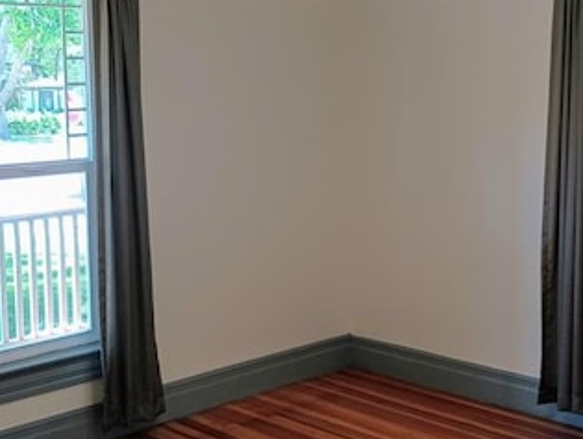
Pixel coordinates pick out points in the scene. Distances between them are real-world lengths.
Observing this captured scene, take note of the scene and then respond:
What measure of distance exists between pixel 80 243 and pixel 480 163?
198cm

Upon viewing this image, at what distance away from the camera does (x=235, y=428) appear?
15.9 feet

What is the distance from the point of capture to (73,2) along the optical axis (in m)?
4.44

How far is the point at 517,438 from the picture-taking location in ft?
15.1

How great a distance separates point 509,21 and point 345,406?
6.90 ft

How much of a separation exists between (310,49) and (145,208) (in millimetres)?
1384

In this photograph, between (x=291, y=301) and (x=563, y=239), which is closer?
(x=563, y=239)

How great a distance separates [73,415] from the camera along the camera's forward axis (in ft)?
15.0

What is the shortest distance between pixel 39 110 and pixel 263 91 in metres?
1.23

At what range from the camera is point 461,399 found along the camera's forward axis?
5.14m

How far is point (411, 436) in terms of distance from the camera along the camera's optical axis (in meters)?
4.66

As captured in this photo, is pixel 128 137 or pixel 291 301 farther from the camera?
pixel 291 301

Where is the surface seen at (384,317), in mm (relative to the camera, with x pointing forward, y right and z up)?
(5571, 522, -552)

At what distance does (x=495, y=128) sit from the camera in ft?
15.9

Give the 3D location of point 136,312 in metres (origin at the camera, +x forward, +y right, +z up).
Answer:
(4.61, -0.71, -0.42)

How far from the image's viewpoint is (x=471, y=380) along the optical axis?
5.14m

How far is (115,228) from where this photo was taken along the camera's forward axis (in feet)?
14.7

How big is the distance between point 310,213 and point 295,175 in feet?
0.81

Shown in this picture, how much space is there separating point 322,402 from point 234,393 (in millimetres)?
464

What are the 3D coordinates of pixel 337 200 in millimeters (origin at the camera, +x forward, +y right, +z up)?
(5612, 263, 105)
